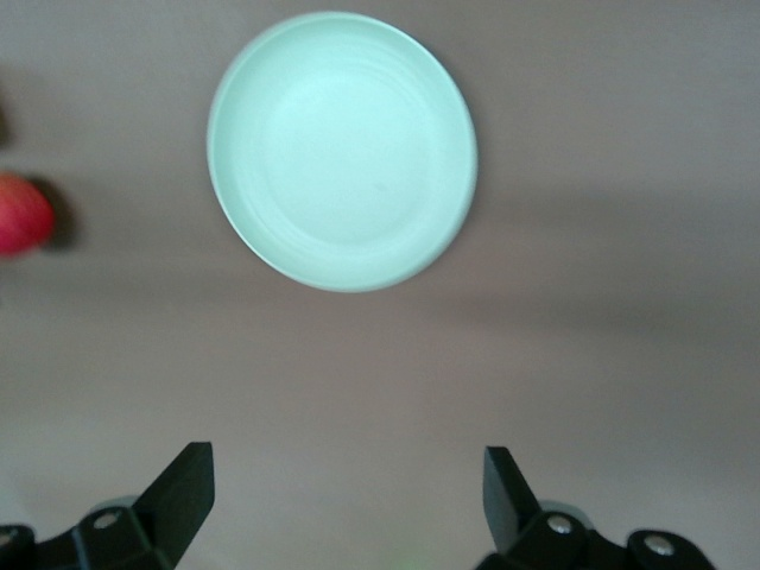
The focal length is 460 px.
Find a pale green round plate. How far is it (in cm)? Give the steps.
Position in the image: (344, 149)
Edges: (242, 52), (441, 251)
Size in the image = √((441 − 242)² + (251 − 52)²) = 281 px
True size ≈ 23.0 cm
Distance = focal length × true size / size in the image = 460 × 23.0 / 281 = 37.7 cm
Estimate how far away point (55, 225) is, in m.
0.46
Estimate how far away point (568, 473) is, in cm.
51.0
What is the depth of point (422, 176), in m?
0.40
